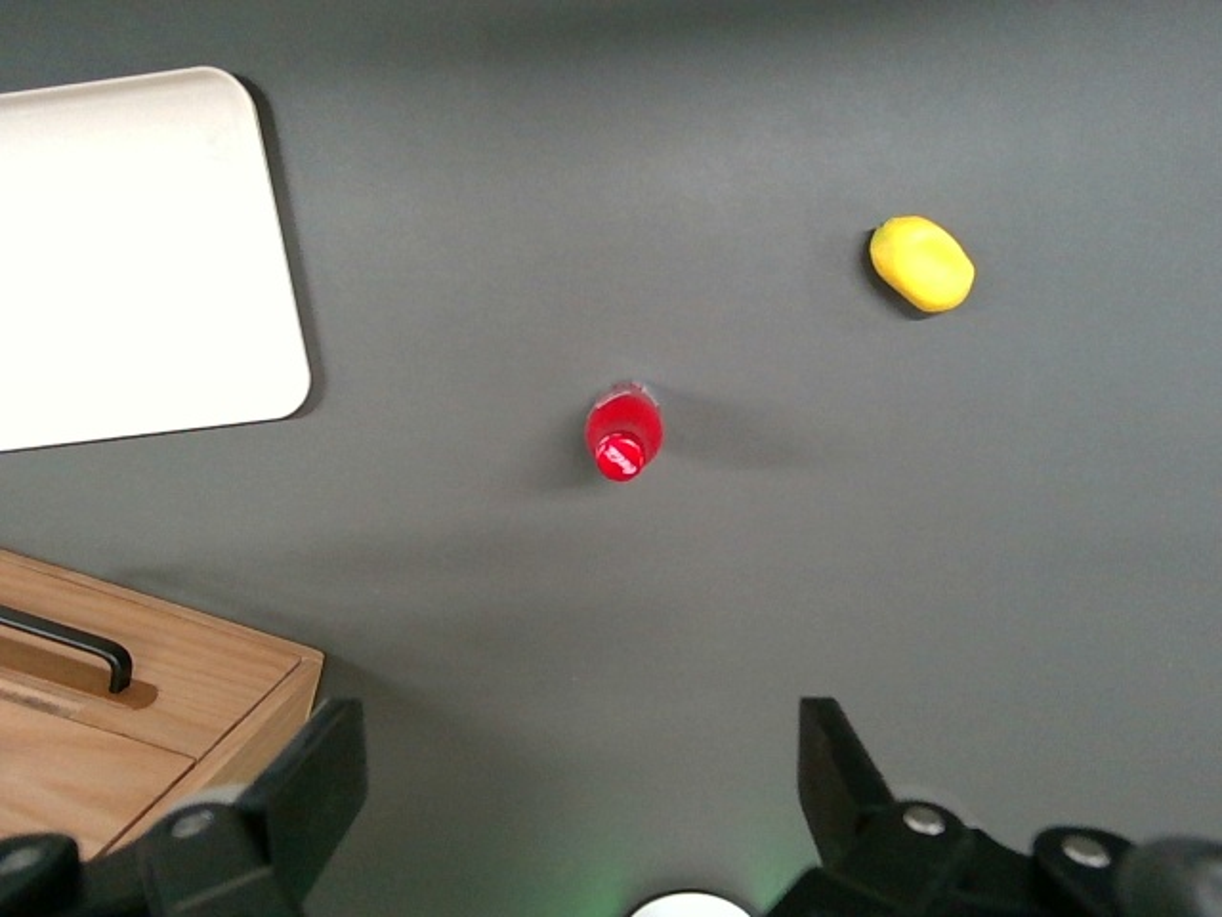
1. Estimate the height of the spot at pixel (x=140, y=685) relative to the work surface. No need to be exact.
It's 0.12m up.
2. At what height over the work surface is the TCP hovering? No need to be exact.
I'd estimate 0.45m.
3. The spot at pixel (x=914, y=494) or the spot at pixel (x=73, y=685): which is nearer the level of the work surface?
It's the spot at pixel (x=914, y=494).
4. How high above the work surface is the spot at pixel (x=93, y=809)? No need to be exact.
It's 0.22m up.
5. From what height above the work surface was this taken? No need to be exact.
It's 0.60m up.
